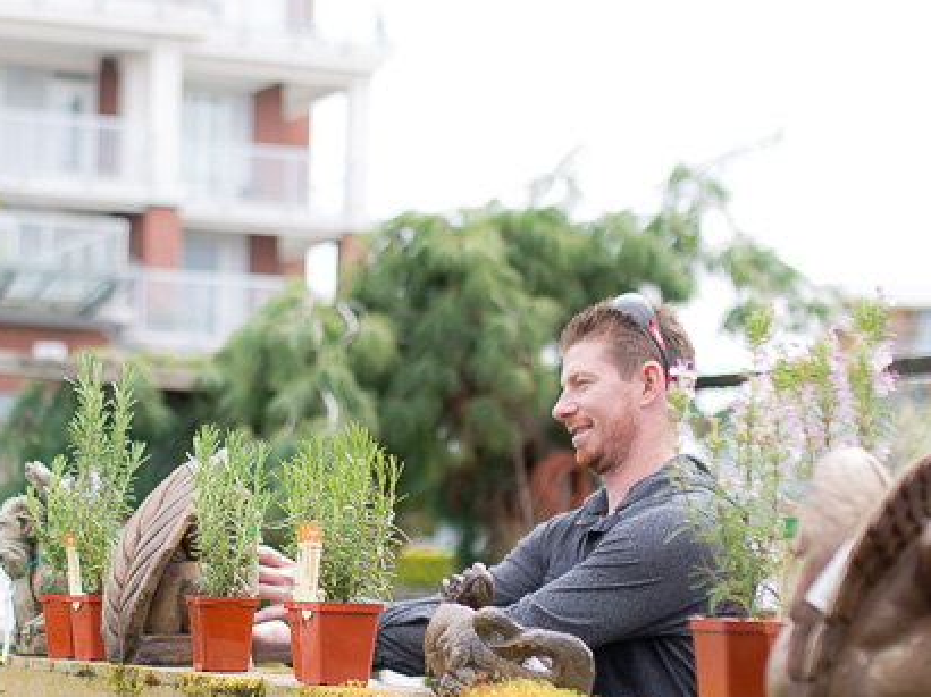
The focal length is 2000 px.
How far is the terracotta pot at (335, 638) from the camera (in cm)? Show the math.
Edge pixels: (286, 606), (383, 606)
Real span ≈ 11.6 cm
Span in pixels = 383 − 286 = 97 px
Depth = focal length × real span / span in pixels = 2000 × 11.6 / 97 = 239.2 cm
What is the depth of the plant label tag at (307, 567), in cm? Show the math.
Edge pixels: (308, 521), (308, 603)
Real span ≈ 9.8 cm
Span in pixels = 603 − 521 = 82 px
Depth = focal length × real span / span in pixels = 2000 × 9.8 / 82 = 239.0 cm
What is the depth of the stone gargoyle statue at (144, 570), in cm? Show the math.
Edge pixels: (193, 465), (107, 656)
Real span ≈ 29.6 cm
Span in pixels = √((193 − 107)² + (656 − 465)²) = 209 px
Depth = focal length × real span / span in pixels = 2000 × 29.6 / 209 = 283.3 cm
